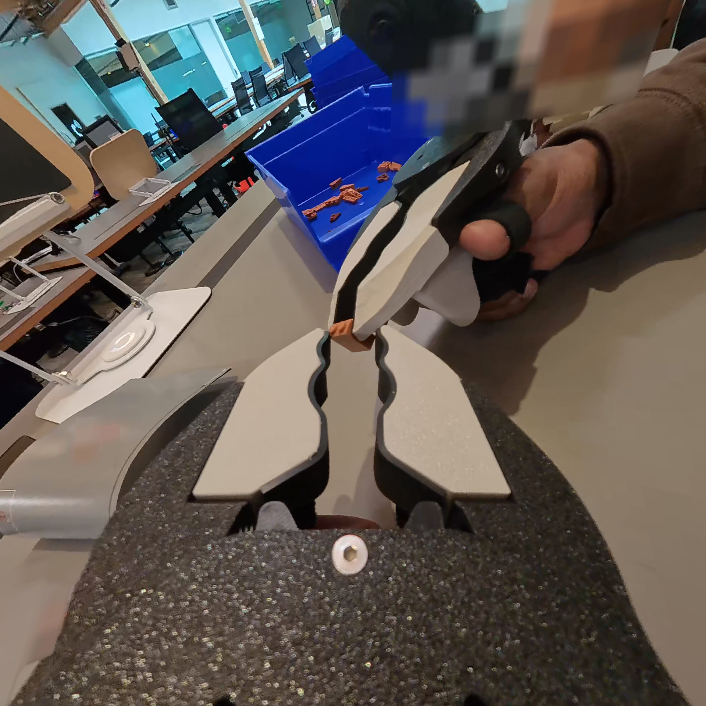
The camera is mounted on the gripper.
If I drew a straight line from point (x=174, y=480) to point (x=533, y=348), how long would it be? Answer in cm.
20.9 cm
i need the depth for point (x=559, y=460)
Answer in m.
0.152 m
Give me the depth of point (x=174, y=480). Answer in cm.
6.6 cm
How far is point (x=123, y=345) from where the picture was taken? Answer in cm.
38.8 cm
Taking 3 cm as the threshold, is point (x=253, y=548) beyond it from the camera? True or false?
true
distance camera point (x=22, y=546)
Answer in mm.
240 mm
